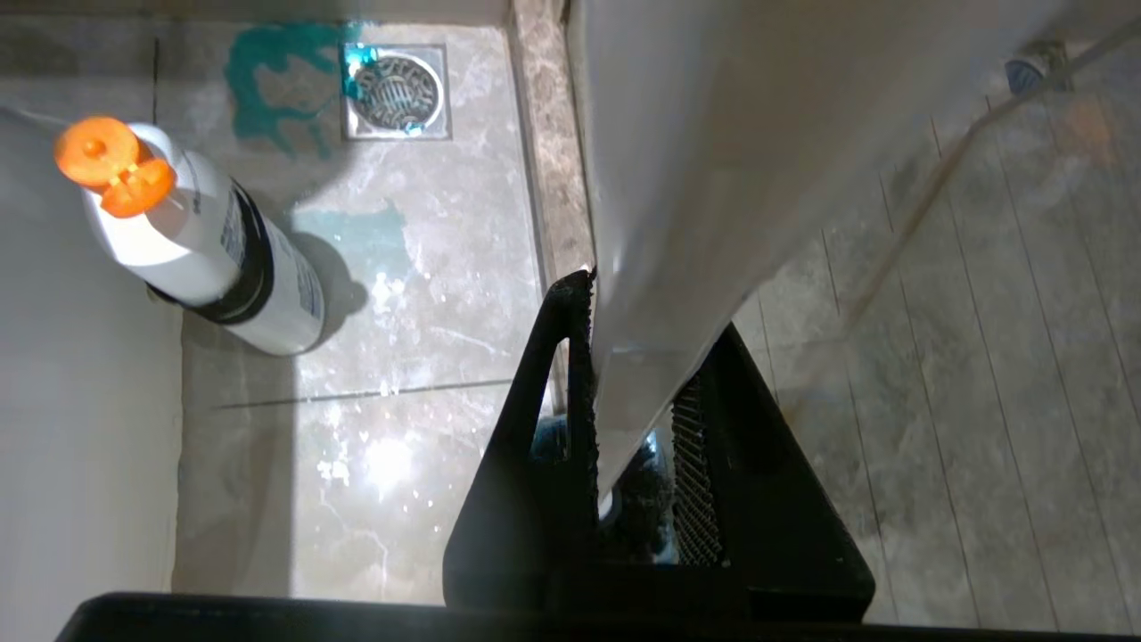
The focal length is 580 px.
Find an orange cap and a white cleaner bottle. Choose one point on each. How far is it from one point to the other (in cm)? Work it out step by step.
Orange cap: at (104, 161), depth ~ 23.7 cm
White cleaner bottle: at (184, 230), depth ~ 26.8 cm
Difference across the image ~ 2.7 cm
Depth difference = 26.8 - 23.7 = 3.1 cm
Distance = sqrt(difference across the image**2 + depth difference**2) = sqrt(2.7**2 + 3.1**2) = 4.1 cm
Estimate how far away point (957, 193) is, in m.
0.64
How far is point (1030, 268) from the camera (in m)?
0.64
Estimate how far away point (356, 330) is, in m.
0.50
